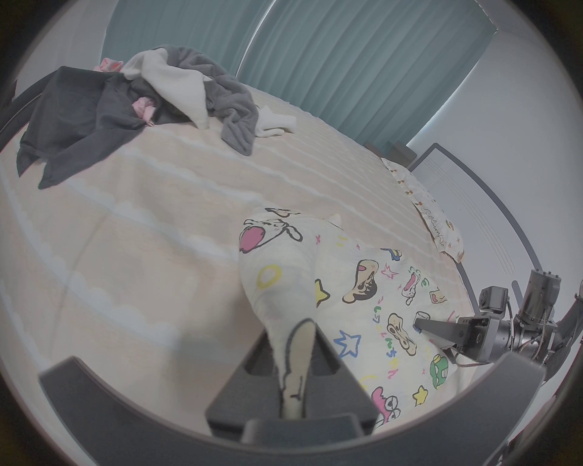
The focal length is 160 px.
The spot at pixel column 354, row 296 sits 4 in from the camera.
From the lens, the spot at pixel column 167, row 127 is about 8 in away.
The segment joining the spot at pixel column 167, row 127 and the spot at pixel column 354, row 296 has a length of 14 in.
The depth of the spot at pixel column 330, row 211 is 10 in.
